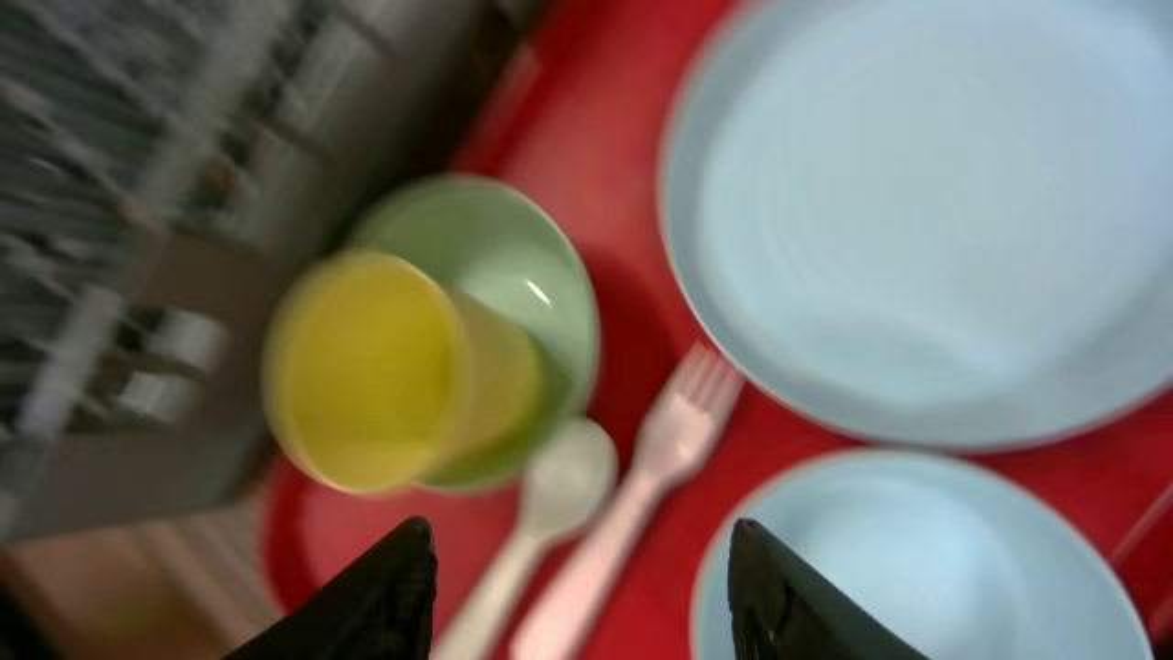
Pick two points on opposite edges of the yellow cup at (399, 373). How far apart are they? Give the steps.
Actual span ≈ 7.4 cm
Opposite edges: (337, 486), (445, 290)
Apparent span = √((445 − 337)² + (486 − 290)²) = 224 px
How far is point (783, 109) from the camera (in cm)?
23.6
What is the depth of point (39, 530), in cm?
25.3
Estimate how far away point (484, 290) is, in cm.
27.4
